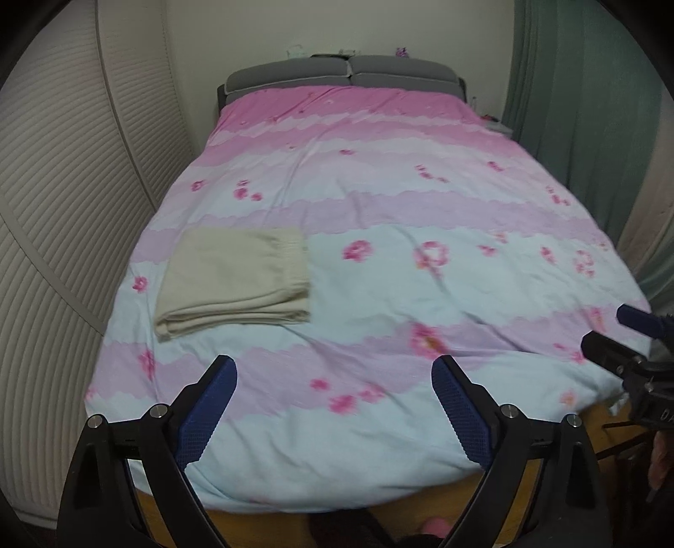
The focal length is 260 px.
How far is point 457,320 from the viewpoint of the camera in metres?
0.446

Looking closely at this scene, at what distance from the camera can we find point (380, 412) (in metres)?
0.349

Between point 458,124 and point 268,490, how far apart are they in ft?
4.999

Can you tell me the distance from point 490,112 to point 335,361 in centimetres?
267.3

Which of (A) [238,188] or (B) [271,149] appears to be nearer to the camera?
(A) [238,188]

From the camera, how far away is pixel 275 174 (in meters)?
0.724

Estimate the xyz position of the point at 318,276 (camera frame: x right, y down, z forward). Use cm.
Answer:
(-3.2, -1.8, 50.5)

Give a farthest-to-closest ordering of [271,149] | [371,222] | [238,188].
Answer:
[271,149] > [238,188] > [371,222]

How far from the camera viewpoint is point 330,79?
1360 millimetres

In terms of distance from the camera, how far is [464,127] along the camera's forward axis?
39.62 inches

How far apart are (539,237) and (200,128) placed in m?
2.401

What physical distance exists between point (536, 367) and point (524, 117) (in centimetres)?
219.8

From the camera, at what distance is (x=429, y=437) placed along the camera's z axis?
0.321 meters

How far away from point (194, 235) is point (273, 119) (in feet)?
2.945

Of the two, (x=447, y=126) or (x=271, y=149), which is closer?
(x=271, y=149)

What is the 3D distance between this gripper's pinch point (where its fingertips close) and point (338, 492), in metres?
0.288

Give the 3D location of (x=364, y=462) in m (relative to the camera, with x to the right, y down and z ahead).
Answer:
(0.041, 0.245, 0.301)

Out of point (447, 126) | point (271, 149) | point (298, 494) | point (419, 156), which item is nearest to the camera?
point (298, 494)

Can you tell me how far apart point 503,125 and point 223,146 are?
7.854 feet

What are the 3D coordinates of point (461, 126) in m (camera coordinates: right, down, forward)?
(0.645, -0.810, 1.019)

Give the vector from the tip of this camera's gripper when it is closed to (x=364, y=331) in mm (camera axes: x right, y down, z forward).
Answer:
(51, 43, 311)

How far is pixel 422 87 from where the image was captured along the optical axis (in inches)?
53.72

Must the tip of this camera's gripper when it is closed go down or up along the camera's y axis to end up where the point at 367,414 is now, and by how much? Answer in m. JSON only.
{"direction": "down", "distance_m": 0.155}

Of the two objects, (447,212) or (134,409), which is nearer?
(134,409)

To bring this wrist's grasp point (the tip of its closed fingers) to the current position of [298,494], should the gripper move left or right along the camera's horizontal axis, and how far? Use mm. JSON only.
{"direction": "left", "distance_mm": 50}

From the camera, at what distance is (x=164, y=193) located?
141.2 cm

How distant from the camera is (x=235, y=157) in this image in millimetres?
860
